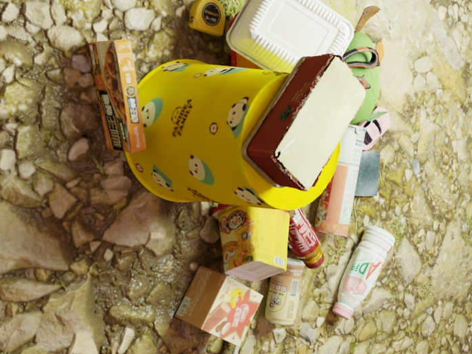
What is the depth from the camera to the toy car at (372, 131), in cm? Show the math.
Edge pixels: (390, 120), (361, 149)
Real size across the line of sight ≈ 8.4 cm
Size in pixels = √((390 - 361)² + (149 - 120)²) = 41 px
Focal length ≈ 630 px
Distance = focal length × real size / size in pixels = 630 × 8.4 / 41 = 129.1 cm
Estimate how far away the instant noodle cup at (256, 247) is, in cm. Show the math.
Edge pixels: (251, 207), (251, 281)
Real size across the line of sight ≈ 12.3 cm
Size in pixels = 281 - 207 = 74 px
Distance = focal length × real size / size in pixels = 630 × 12.3 / 74 = 104.7 cm
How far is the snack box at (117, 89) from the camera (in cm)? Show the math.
Edge pixels: (109, 40), (126, 152)
Real size across the line of sight ≈ 15.8 cm
Size in pixels = √((126 - 109)² + (152 - 40)²) = 113 px
Distance = focal length × real size / size in pixels = 630 × 15.8 / 113 = 88.1 cm
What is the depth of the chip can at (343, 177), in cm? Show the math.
Edge pixels: (349, 125), (331, 234)
Real size across the line of sight ≈ 21.5 cm
Size in pixels = √((349 - 331)² + (234 - 125)²) = 110 px
Distance = focal length × real size / size in pixels = 630 × 21.5 / 110 = 123.1 cm
